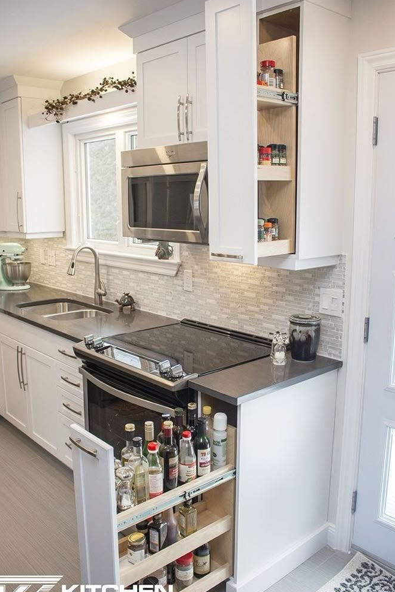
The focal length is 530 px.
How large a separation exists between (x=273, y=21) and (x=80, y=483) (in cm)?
193

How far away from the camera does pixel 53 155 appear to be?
13.0 feet

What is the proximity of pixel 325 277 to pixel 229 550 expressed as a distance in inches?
47.1

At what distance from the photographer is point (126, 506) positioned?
169 cm

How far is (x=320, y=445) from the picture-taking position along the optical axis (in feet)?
7.68

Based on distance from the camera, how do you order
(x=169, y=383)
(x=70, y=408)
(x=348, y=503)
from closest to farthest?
(x=169, y=383), (x=348, y=503), (x=70, y=408)

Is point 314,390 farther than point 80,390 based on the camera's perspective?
No

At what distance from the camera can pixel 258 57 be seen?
84.8 inches

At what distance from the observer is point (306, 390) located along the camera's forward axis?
2.20 meters

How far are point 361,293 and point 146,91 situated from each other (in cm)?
145

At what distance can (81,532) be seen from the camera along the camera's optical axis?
1820 mm

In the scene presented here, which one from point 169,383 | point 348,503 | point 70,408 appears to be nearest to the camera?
point 169,383

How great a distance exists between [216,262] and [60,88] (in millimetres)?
2097

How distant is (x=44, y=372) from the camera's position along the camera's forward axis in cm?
314

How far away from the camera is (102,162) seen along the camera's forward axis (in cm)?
374

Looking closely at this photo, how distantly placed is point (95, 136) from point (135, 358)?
1.99 metres

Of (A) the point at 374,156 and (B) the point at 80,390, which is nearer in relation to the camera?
(A) the point at 374,156

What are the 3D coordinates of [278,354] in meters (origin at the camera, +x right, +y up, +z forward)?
(0.34, -0.25, 2.24)

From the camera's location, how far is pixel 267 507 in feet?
7.01

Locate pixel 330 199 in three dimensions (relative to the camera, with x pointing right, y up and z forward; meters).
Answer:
(0.55, 0.40, 2.20)

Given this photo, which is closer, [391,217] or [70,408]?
[391,217]

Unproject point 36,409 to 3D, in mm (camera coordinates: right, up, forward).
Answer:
(-998, -706, 3283)

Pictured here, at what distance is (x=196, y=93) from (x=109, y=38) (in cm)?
78
